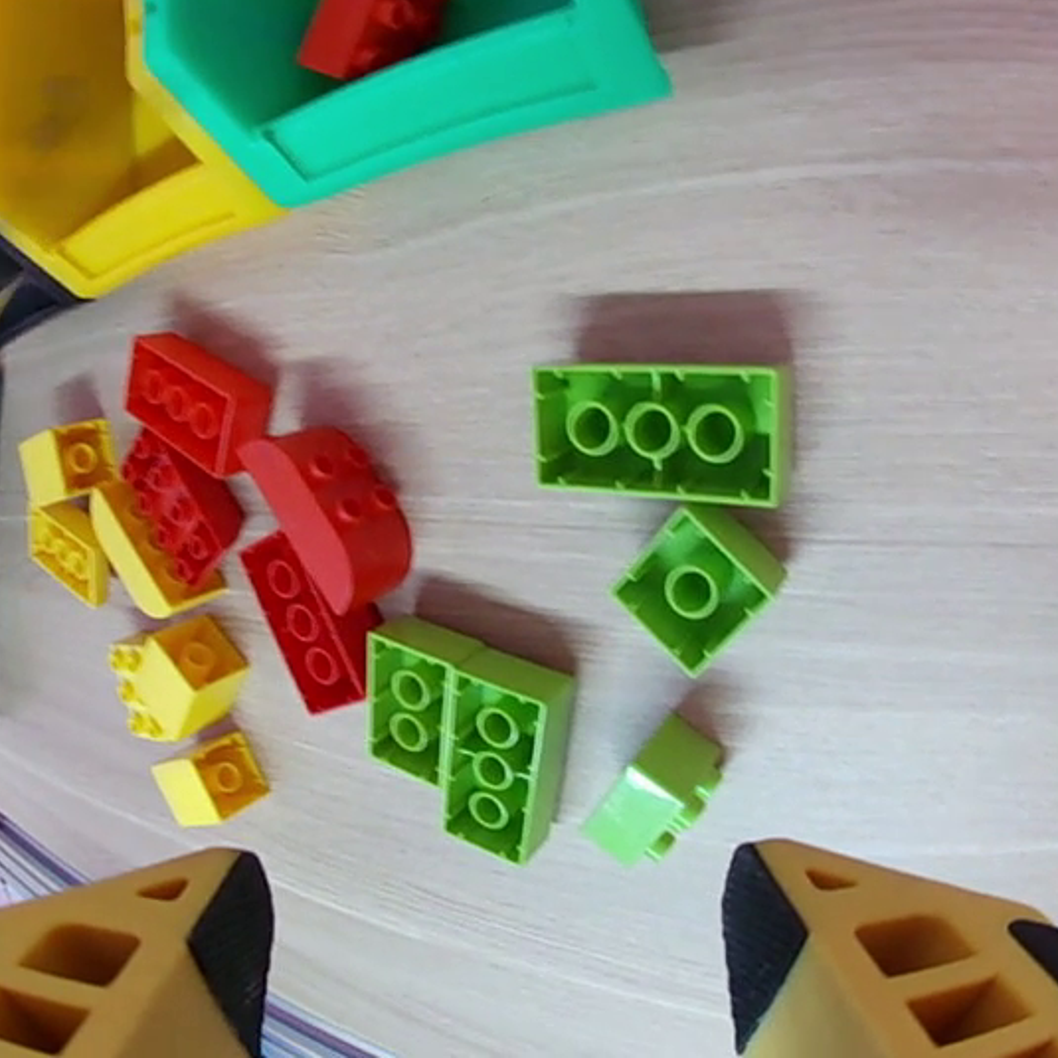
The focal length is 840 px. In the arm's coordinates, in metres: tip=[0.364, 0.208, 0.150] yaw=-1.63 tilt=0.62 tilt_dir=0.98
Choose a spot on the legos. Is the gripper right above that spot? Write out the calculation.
Legos: pixel (663, 432)
Spot straight below the gripper: (760, 607)
Gap right in the picture ≈ -0.028 m
Gap up in the picture ≈ 0.039 m
Picture right, in the arm's axes = (cos(yaw), sin(yaw)) = (cos(-1.63), sin(-1.63)) = (-0.059, -0.998)
Picture up, in the arm's axes = (-sin(yaw), cos(yaw)) = (0.998, -0.059)
Move = gap right × picture right + gap up × picture up = -0.028 × (-0.059, -0.998) + 0.039 × (0.998, -0.059) = (0.041, 0.026) m
Goal = tip + move = (0.364, 0.208) + (0.041, 0.026) = (0.405, 0.234) m
Distance to move = √(0.041² + 0.026²) = 0.049 m
Lined up (within 0.02 m)? 0.049 ≥ 0.02, so no
